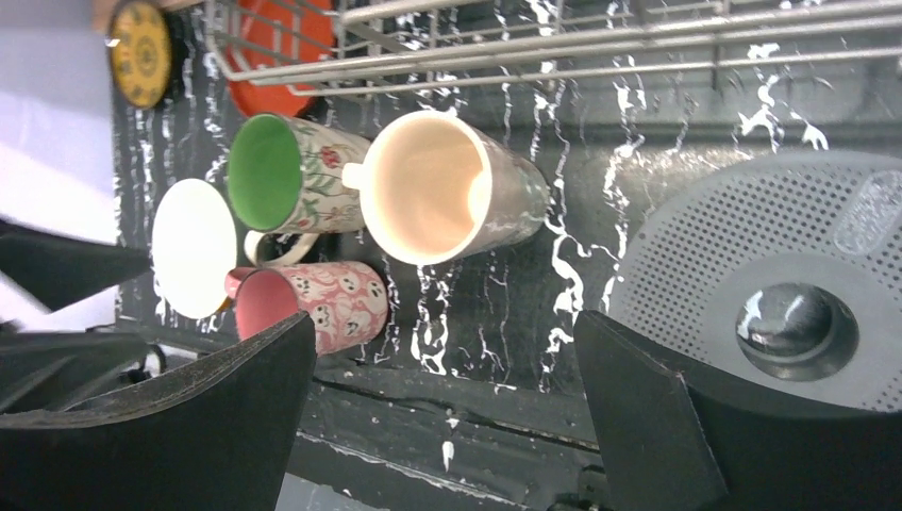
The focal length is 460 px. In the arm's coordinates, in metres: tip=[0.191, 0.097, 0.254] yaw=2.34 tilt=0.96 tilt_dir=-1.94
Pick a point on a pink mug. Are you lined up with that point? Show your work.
Pink mug: at (336, 290)
Going straight down, the gripper lands at: (605, 274)
Gap right in the image ~ -0.213 m
Gap up in the image ~ -0.016 m
Image right, in the arm's axes = (cos(yaw), sin(yaw)) = (cos(2.34), sin(2.34)) = (-0.696, 0.718)
Image up, in the arm's axes = (-sin(yaw), cos(yaw)) = (-0.718, -0.696)
Move = gap right * image right + gap up * image up = -0.213 * (-0.696, 0.718) + (-0.016) * (-0.718, -0.696) = (0.160, -0.142) m
New position = tip + move = (0.191, 0.097) + (0.160, -0.142) = (0.351, -0.045) m
Length of the move = sqrt(0.160**2 + (-0.142)**2) = 0.214 m
Lined up (within 0.02 m)? 0.214 >= 0.02, so no
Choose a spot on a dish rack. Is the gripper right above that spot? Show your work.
Dish rack: at (433, 52)
Going straight down, the gripper lands at: (605, 274)
Gap right in the image ~ -0.060 m
Gap up in the image ~ 0.129 m
Image right, in the arm's axes = (cos(yaw), sin(yaw)) = (cos(2.34), sin(2.34)) = (-0.696, 0.718)
Image up, in the arm's axes = (-sin(yaw), cos(yaw)) = (-0.718, -0.696)
Move = gap right * image right + gap up * image up = -0.060 * (-0.696, 0.718) + 0.129 * (-0.718, -0.696) = (-0.051, -0.133) m
New position = tip + move = (0.191, 0.097) + (-0.051, -0.133) = (0.140, -0.036) m
Length of the move = sqrt((-0.051)**2 + (-0.133)**2) = 0.142 m
Lined up (within 0.02 m)? 0.142 >= 0.02, so no
